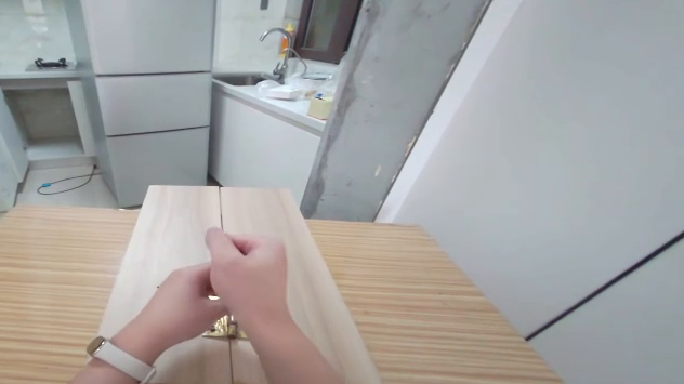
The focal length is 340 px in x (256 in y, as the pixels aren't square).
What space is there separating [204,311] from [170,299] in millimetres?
37

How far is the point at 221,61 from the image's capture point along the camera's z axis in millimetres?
2348

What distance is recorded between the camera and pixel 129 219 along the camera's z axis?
1.877ft

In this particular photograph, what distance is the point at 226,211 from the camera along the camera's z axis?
2.191 ft

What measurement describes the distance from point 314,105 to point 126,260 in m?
0.93

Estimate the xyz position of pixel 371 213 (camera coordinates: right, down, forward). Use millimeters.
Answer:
(63, 71, 925)

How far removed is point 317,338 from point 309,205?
0.68 metres

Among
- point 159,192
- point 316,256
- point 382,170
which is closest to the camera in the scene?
point 316,256

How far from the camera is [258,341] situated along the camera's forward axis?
0.26 m

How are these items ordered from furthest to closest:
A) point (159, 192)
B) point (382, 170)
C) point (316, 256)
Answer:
1. point (382, 170)
2. point (159, 192)
3. point (316, 256)

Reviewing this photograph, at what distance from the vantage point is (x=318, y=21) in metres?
2.08

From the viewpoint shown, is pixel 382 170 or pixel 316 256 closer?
pixel 316 256

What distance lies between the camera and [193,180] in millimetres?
1724

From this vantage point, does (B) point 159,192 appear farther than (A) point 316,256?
Yes

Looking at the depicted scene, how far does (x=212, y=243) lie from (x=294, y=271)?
0.974 ft

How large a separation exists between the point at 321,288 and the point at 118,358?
0.33 meters

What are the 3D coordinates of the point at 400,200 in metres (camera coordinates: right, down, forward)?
(0.121, 0.027, 0.886)

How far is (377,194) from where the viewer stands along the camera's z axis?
89.5cm

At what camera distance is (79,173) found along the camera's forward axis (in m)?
1.87

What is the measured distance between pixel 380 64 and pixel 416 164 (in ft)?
0.93

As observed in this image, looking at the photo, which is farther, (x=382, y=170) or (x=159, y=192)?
(x=382, y=170)

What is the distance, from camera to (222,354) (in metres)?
0.37

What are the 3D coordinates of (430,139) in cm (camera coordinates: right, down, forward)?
(15.9, -13.6, 79.8)
